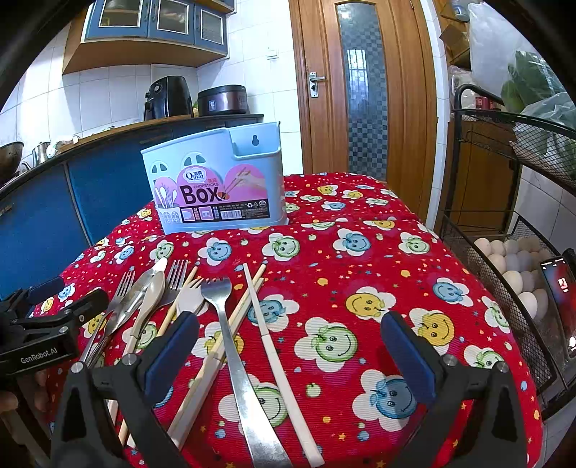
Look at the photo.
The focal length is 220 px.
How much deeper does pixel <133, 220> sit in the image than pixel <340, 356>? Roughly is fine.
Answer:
282 millimeters
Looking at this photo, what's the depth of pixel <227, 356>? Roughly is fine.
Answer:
123 millimeters
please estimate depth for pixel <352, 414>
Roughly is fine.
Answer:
89 millimeters
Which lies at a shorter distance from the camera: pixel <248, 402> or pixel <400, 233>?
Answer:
pixel <248, 402>
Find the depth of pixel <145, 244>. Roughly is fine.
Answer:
258 millimeters
